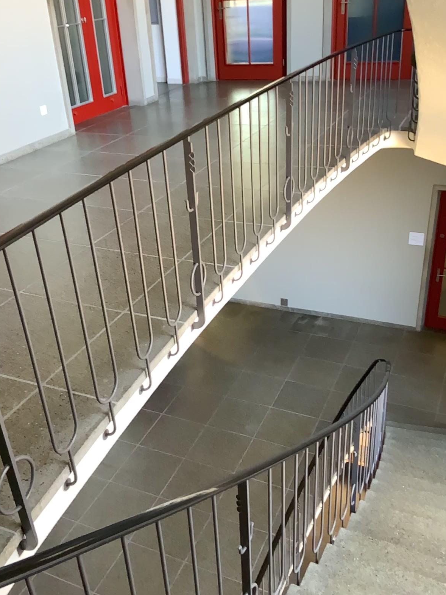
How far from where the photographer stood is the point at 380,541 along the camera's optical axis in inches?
150

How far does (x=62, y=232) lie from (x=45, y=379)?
67 centimetres

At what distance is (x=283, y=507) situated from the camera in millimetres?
2744

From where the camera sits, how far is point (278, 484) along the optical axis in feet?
8.62

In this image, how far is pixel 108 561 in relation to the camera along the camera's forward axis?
5.45 ft

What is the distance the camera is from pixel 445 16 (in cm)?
283

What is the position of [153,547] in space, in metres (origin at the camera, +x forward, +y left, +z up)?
(1.81, 0.21, -0.75)

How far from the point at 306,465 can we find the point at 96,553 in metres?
1.64

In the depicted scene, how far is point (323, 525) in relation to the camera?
11.5 feet

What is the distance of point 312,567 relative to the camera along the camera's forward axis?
10.7ft

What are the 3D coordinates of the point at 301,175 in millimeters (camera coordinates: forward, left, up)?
(4496, -578, 906)

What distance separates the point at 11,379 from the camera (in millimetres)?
2409

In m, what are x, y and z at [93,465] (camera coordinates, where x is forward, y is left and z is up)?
(2.38, 0.51, -0.66)

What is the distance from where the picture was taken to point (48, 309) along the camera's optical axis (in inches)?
73.3
